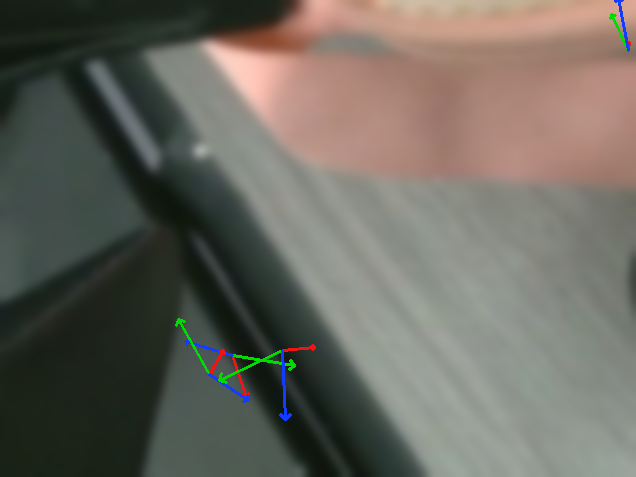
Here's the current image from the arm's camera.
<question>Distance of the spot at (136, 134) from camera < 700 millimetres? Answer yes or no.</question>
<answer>Yes</answer>
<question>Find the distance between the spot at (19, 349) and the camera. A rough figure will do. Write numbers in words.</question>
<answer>Ninety-eight millimetres</answer>
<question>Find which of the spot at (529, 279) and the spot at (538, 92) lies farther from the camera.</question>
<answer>The spot at (529, 279)</answer>
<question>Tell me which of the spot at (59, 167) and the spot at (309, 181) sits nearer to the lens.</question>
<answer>The spot at (309, 181)</answer>
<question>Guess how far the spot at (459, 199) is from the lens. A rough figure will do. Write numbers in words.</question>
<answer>Two hundred nineteen millimetres</answer>
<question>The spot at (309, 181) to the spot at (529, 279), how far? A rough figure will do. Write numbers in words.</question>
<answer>Seventy-four millimetres</answer>
